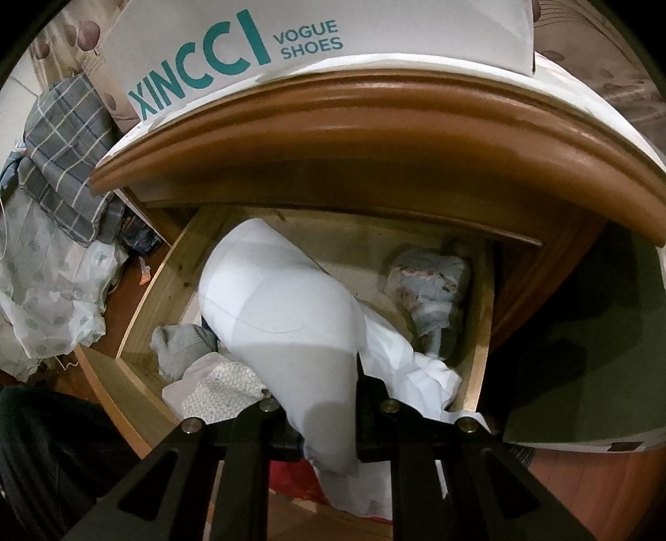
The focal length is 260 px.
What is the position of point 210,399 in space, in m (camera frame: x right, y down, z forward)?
(-0.095, 0.089, 0.175)

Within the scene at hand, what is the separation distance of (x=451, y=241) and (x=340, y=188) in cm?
18.8

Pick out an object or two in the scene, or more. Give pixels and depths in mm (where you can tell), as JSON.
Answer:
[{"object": "grey sock", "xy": [183, 345], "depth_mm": 251}, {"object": "white garment", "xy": [283, 316], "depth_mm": 89}, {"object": "patterned cloth", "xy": [216, 387], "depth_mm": 183}, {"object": "loose white cloth", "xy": [416, 374]}, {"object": "open drawer", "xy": [478, 333], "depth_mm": 162}]

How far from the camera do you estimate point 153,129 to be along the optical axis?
0.11 m

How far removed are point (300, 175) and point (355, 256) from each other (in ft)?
0.58

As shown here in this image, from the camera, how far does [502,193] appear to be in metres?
0.09

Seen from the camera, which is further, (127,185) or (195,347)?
(195,347)

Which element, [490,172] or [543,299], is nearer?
[490,172]

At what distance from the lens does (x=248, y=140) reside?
0.280ft

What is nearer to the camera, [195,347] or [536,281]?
[536,281]

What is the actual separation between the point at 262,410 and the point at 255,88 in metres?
0.12

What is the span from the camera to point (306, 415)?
7.3cm

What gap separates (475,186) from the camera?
99 millimetres

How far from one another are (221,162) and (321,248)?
0.736ft

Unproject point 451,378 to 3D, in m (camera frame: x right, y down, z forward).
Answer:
(0.090, 0.067, 0.166)

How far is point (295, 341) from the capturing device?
85 millimetres

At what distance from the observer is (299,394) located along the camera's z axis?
7.7cm

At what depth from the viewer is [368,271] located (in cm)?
28.9
